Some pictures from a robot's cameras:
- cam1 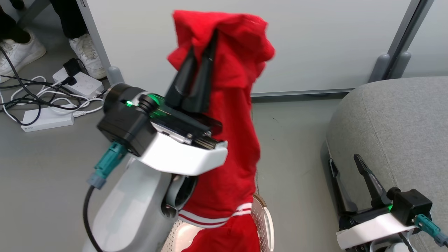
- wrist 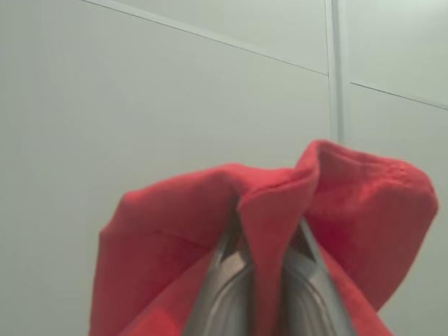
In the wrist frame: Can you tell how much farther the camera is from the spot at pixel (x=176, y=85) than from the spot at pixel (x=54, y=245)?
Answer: 11.5 centimetres
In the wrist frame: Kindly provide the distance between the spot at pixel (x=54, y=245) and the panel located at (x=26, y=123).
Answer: 19.2 centimetres
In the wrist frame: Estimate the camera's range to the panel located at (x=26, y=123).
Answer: 58.0 centimetres
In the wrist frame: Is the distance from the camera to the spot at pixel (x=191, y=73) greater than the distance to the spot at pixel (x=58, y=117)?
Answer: Yes
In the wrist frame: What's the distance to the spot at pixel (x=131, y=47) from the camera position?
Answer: 66.4 centimetres
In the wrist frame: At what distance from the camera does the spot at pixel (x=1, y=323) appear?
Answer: 53.2 centimetres
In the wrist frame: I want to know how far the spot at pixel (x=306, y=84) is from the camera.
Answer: 80.5 centimetres
